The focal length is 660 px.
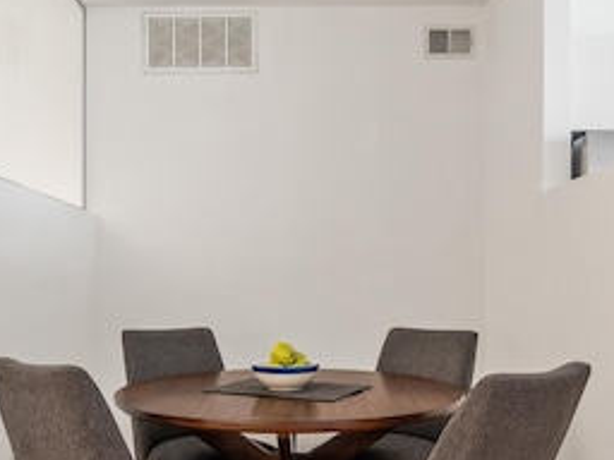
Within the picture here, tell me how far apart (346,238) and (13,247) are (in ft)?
6.13

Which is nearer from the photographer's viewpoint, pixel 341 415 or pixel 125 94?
pixel 341 415

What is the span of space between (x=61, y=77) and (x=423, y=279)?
7.51 ft

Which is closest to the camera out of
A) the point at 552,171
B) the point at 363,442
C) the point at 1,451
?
the point at 363,442

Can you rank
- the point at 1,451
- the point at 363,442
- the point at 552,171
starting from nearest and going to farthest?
the point at 363,442 < the point at 1,451 < the point at 552,171

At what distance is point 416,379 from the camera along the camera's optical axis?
8.06ft

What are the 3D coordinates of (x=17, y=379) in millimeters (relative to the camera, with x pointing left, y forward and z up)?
(660, 1474, -347)

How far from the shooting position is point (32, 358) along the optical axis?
9.52 feet

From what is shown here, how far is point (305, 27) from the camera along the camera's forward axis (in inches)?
157

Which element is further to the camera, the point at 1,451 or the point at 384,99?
the point at 384,99

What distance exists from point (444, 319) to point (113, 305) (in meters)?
1.95

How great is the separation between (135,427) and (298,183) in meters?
1.90

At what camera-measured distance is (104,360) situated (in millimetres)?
3777

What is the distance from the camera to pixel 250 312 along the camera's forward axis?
12.7ft

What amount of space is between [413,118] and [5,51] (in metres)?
2.21

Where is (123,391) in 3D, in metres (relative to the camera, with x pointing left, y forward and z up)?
(0.59, 2.08, -0.53)

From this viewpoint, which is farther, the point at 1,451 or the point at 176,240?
the point at 176,240

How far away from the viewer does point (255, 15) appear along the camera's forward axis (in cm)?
398

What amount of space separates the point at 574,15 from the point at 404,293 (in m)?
1.68

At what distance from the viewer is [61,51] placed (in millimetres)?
3566

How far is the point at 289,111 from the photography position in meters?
3.97

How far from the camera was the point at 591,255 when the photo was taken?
2.54 metres

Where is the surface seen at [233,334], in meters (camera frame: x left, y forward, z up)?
(0.43, 3.84, -0.63)
